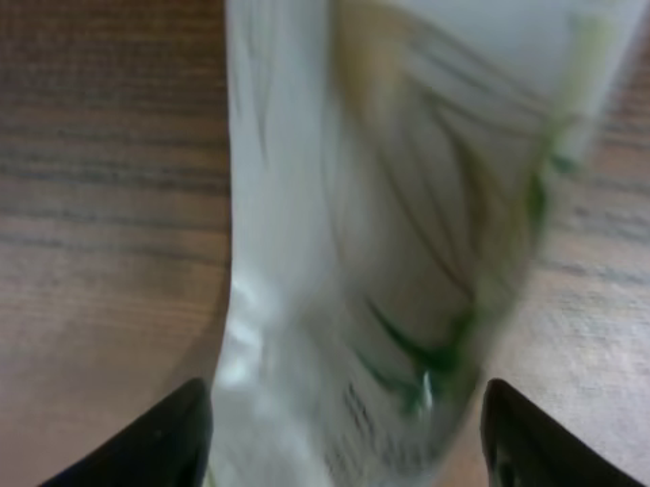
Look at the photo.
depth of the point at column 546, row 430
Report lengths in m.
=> 0.069m
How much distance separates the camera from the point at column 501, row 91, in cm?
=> 8.1cm
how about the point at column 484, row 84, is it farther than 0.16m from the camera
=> no
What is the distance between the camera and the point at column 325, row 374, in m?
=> 0.114m
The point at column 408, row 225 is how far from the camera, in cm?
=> 9.4cm
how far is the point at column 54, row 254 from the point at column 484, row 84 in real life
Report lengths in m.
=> 0.116m
